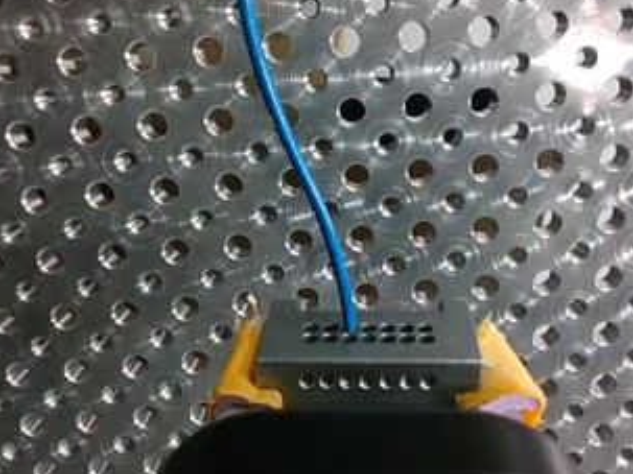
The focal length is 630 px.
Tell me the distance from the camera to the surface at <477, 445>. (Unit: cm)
About 7.6 centimetres.

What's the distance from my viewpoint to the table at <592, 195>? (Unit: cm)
About 19.5 centimetres.

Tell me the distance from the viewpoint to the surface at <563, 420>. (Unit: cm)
About 21.8 centimetres.

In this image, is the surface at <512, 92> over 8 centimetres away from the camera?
Yep.

